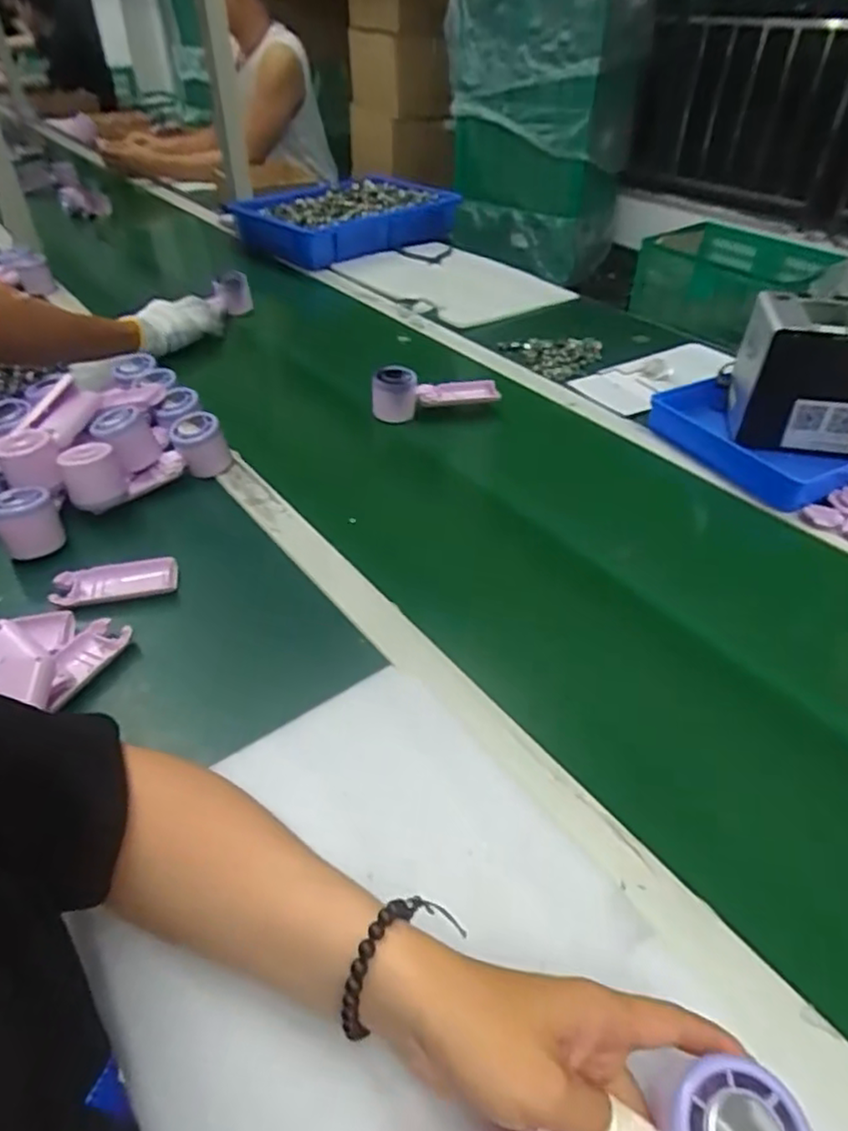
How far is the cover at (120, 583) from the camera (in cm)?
61.7
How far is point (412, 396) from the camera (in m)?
0.849
